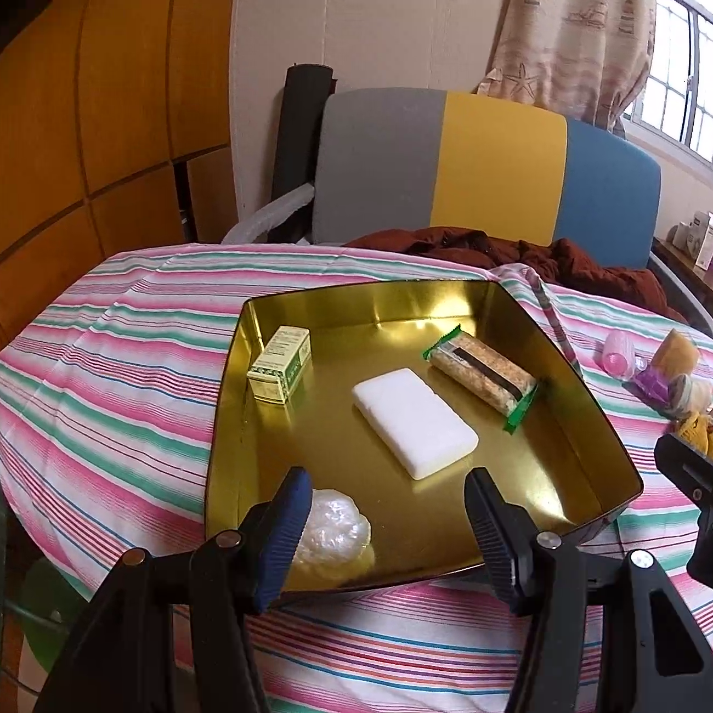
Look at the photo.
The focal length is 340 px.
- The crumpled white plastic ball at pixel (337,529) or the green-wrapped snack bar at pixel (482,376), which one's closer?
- the crumpled white plastic ball
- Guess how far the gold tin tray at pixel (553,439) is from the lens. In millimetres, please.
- about 266 millimetres
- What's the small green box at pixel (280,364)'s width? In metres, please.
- about 0.042 metres
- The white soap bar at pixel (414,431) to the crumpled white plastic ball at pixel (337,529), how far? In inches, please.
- about 3.8 inches
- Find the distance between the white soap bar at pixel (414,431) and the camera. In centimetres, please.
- about 23.9 centimetres
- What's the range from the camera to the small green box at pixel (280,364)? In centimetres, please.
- about 27.2 centimetres
